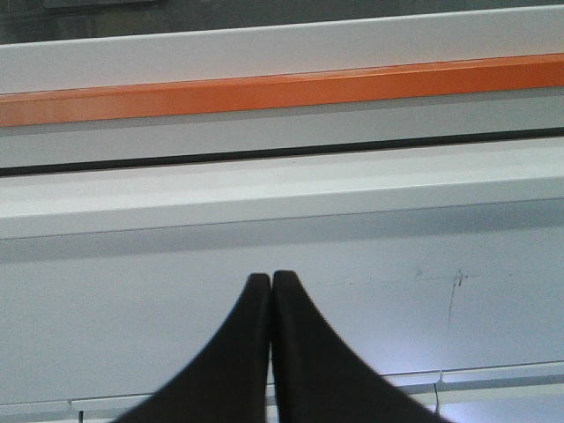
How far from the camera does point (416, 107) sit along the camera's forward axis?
0.36m

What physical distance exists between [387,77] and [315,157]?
8.7 cm

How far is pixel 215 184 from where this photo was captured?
1.151 feet

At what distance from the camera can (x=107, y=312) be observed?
1.277 feet

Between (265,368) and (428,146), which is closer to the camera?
(265,368)

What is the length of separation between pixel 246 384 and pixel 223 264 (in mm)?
305

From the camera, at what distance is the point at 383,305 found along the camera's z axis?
0.39 metres

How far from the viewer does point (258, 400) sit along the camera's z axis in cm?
6.4

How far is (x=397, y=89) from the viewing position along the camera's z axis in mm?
337

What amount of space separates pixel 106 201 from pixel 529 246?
0.35 metres

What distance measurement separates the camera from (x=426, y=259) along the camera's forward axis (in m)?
0.37

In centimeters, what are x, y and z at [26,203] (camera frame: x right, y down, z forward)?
(-19.4, 0.8, 34.6)

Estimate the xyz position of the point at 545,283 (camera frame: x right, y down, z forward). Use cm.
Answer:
(24.0, 7.9, 38.4)

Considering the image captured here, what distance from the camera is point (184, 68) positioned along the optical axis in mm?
346

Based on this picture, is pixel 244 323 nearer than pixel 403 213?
Yes

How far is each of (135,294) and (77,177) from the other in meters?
0.11

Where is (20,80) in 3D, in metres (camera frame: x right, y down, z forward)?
(-0.198, -0.089, 0.344)

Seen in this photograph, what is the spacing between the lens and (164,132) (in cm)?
36.7

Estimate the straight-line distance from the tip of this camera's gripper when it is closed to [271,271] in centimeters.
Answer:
25.3

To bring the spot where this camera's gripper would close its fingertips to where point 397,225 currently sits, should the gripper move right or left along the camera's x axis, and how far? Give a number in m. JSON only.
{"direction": "right", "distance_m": 0.103}

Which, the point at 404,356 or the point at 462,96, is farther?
the point at 404,356

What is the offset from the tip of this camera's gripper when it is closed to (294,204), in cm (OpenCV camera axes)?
(1.8, -2.1, 21.7)

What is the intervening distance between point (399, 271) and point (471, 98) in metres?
0.15

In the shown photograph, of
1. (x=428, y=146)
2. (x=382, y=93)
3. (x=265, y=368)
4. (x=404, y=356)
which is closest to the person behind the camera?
(x=265, y=368)

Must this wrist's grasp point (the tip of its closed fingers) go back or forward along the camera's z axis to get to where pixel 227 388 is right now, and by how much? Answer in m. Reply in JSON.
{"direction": "back", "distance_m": 0.054}

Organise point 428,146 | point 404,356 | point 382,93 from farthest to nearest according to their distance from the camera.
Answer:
point 404,356 > point 428,146 > point 382,93

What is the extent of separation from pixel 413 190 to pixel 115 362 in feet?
1.04
